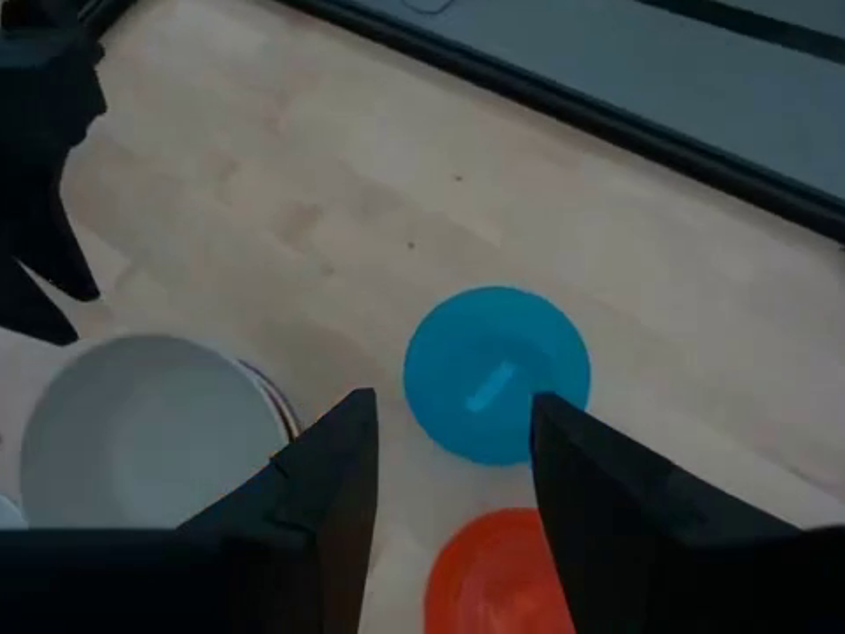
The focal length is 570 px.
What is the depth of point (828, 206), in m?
0.410
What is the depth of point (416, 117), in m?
0.515
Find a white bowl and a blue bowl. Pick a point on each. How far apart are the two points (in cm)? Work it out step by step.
White bowl: at (154, 425), depth ≈ 40.2 cm
Blue bowl: at (499, 349), depth ≈ 41.7 cm
Difference across the image ≈ 25.2 cm
Depth difference = 41.7 - 40.2 = 1.5 cm
Distance = √(difference across the image² + depth difference²) = √(25.2² + 1.5²) = 25.2 cm
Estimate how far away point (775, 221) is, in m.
0.422
